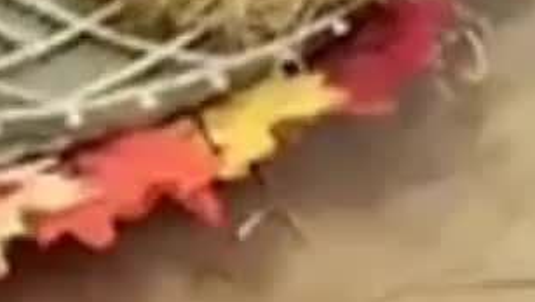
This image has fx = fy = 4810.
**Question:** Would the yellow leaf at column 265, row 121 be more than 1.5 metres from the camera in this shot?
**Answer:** yes

